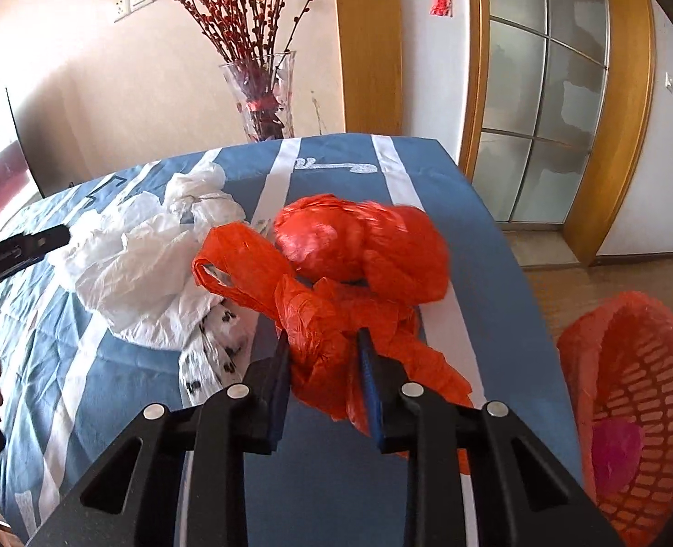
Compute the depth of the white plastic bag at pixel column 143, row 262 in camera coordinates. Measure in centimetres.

16.0 cm

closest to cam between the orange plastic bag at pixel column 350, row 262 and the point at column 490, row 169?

the orange plastic bag at pixel column 350, row 262

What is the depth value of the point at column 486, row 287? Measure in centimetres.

18.2 cm

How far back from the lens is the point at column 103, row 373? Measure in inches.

5.5 in

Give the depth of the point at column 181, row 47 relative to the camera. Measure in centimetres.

50.8 cm

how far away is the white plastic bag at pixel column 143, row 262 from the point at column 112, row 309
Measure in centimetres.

4.1 cm

